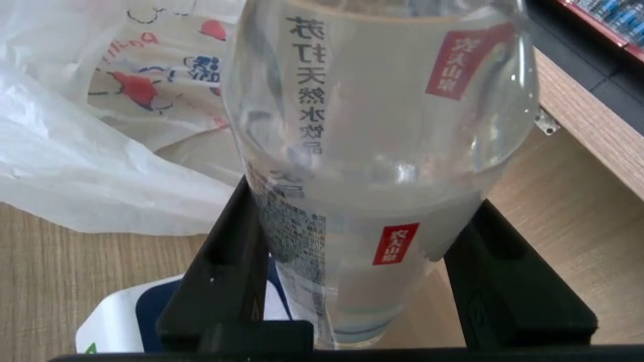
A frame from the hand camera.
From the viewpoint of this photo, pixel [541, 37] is 167.1cm away.
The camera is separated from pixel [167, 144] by 33.0cm.
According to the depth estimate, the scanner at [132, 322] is 17.5cm from the camera.
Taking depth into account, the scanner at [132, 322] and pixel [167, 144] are 19.9cm apart.
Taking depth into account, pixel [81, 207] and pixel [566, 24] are 212.7cm apart.
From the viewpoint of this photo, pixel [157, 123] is 33.5cm away.
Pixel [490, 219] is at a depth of 8.9cm.
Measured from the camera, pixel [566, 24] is 161.8cm away.
